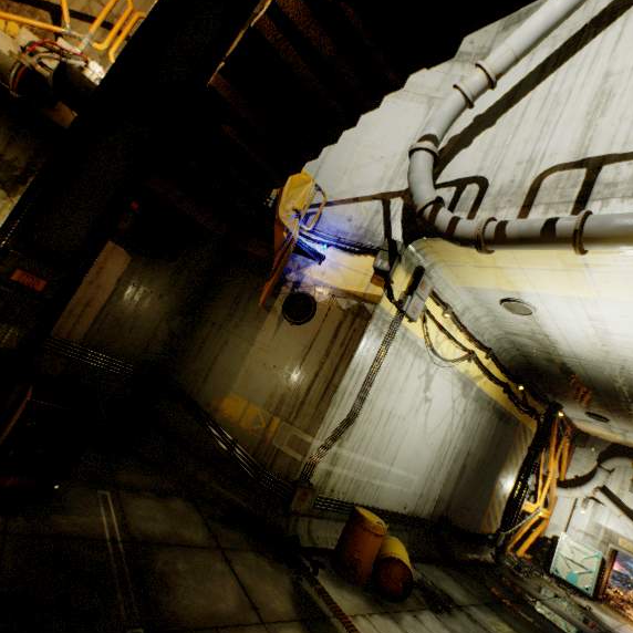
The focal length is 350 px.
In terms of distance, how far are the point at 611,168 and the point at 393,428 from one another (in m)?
6.92

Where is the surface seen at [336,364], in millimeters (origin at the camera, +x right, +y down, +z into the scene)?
(464, 1082, 7953)

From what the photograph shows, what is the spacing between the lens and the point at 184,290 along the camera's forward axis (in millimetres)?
8906

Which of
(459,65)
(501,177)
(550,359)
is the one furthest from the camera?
(550,359)

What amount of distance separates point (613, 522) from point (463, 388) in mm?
13089

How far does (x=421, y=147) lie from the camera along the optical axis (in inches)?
298

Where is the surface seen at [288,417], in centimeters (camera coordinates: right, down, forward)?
(-62, 225, 785)

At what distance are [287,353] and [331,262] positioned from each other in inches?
96.8

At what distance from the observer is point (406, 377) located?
9.18 m

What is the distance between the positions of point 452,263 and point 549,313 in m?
2.69

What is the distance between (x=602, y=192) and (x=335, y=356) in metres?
5.57

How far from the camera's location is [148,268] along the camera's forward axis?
27.4ft

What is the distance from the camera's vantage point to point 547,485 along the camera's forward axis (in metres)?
17.1

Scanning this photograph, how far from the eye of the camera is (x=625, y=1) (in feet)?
23.3

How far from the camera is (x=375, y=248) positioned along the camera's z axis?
846cm

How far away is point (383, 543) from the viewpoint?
7722mm

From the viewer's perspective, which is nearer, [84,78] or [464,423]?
[84,78]

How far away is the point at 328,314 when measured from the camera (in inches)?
328

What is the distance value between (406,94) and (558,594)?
18.7 metres

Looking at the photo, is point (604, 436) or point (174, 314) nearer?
point (174, 314)

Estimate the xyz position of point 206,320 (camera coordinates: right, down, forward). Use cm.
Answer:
(-279, 10, 899)

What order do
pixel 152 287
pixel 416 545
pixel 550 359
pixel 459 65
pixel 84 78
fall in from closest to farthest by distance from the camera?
pixel 84 78 < pixel 152 287 < pixel 459 65 < pixel 416 545 < pixel 550 359

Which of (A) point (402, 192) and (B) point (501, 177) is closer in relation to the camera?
(B) point (501, 177)
